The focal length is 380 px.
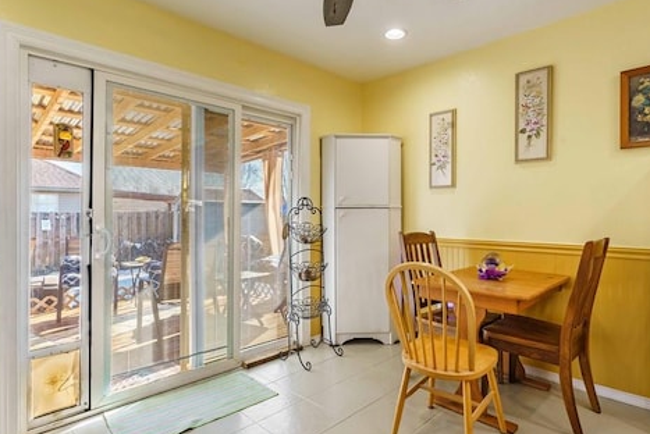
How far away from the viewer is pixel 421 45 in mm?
3030

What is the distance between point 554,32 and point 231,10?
7.46ft

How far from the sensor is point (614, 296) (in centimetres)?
232

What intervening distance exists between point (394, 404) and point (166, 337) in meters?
1.61

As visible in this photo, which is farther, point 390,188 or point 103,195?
point 390,188

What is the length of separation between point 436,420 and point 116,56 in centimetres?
289

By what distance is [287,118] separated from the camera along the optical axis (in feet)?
11.2

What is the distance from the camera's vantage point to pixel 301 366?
3.03 meters

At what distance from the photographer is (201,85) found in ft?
9.16

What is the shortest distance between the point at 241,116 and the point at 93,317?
1.72 metres

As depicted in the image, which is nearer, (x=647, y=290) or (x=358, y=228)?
(x=647, y=290)

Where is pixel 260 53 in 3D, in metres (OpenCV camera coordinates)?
(-0.51, -1.34, 3.15)

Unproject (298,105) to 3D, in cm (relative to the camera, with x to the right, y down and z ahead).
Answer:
(-22, -99, 339)

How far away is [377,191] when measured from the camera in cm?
344

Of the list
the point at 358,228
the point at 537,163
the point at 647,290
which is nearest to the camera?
the point at 647,290

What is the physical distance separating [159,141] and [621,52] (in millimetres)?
3118

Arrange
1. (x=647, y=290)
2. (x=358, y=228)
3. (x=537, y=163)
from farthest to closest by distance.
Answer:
(x=358, y=228)
(x=537, y=163)
(x=647, y=290)

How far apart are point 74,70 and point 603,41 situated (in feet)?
10.9

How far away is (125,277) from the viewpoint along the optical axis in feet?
8.46

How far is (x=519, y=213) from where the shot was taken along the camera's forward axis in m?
2.78

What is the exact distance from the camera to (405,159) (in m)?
3.61

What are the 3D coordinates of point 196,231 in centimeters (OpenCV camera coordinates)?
(-92, 11, 287)

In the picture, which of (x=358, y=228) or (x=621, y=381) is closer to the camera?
(x=621, y=381)
